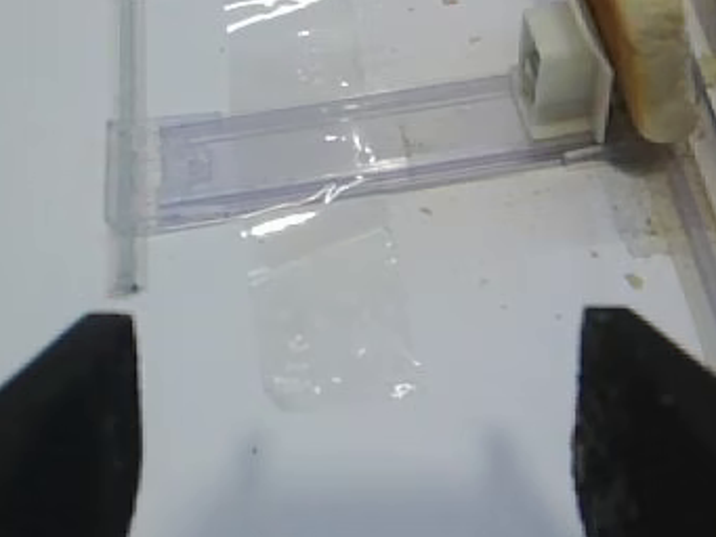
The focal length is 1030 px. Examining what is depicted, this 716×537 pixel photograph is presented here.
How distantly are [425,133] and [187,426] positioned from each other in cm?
11.6

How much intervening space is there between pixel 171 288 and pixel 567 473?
0.124 m

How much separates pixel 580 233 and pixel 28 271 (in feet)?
0.548

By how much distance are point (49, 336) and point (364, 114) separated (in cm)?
11.9

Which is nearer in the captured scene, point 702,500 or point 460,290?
point 702,500

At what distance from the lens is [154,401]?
295 mm

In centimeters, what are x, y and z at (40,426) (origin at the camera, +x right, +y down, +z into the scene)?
(-2.7, 1.4, 9.1)

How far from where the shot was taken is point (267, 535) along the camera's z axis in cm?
27.7

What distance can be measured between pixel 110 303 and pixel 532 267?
0.125 m

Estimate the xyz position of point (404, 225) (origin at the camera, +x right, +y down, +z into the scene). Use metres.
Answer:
(0.014, -0.013, 0.313)

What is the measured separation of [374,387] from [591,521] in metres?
0.174

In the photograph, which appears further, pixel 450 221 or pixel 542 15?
pixel 450 221

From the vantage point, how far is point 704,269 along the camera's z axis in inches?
11.75

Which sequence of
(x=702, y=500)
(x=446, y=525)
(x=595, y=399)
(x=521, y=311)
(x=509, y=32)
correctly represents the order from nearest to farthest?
(x=702, y=500) < (x=595, y=399) < (x=446, y=525) < (x=521, y=311) < (x=509, y=32)

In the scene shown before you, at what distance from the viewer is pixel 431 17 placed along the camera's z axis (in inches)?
13.69

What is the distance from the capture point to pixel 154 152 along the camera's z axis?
0.332 meters

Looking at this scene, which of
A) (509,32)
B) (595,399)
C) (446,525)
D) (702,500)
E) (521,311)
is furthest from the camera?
(509,32)

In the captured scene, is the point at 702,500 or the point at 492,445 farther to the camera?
the point at 492,445

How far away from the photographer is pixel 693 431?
0.294 ft

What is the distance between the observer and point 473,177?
31.8 cm

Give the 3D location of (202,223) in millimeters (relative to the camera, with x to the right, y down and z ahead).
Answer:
(-48, -14, 319)

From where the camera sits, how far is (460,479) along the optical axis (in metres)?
0.279

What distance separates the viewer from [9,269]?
0.317m
